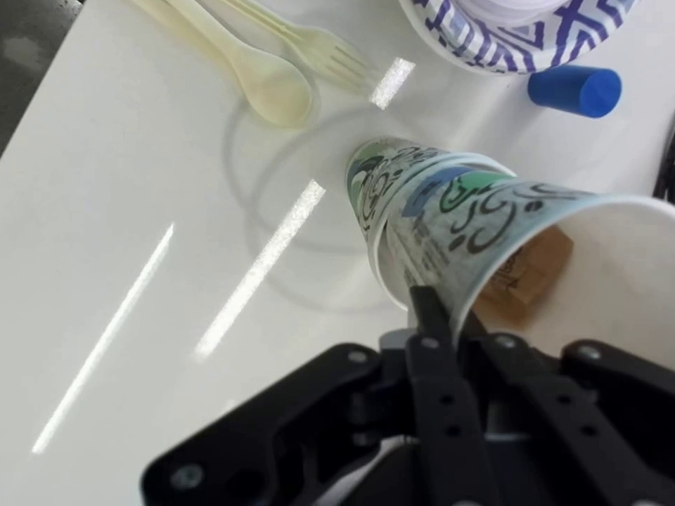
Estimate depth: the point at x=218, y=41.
In camera coordinates, the point at x=218, y=41 has a depth of 31.0 centimetres.
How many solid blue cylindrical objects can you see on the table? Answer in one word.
One
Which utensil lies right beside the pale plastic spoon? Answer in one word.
Fork
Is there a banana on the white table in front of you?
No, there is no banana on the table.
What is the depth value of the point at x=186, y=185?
By my estimate, the point at x=186, y=185 is 34.2 centimetres from the camera.
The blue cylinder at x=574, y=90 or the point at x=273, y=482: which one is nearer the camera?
Of the blue cylinder at x=574, y=90 and the point at x=273, y=482, the camera is closer to the point at x=273, y=482.
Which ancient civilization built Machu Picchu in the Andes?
Machu Picchu was built by the Inca civilization.
